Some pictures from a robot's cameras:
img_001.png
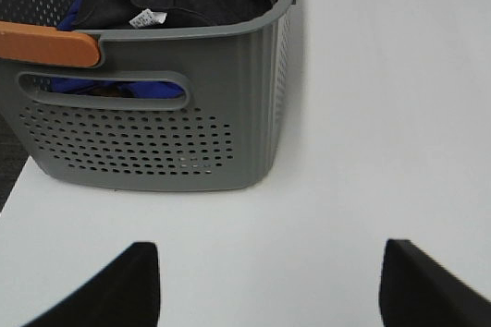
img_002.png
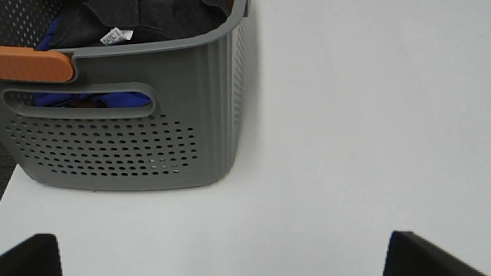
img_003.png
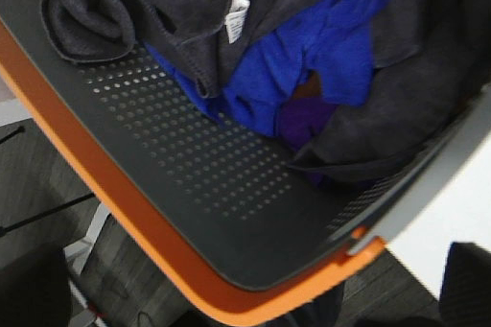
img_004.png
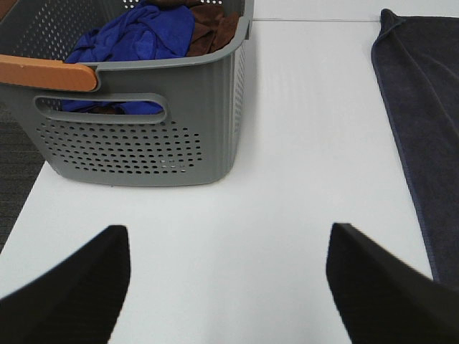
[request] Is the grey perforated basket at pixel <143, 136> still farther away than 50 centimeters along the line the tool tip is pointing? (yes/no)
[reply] no
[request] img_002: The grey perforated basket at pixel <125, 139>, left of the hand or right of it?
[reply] left
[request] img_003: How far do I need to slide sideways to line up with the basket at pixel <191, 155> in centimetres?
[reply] 4.9 to the left
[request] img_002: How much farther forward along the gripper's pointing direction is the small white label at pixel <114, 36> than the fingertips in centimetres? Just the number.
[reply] 38.3
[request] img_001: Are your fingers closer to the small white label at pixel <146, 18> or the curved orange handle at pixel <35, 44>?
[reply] curved orange handle
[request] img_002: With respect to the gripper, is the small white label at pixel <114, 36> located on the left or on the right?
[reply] left
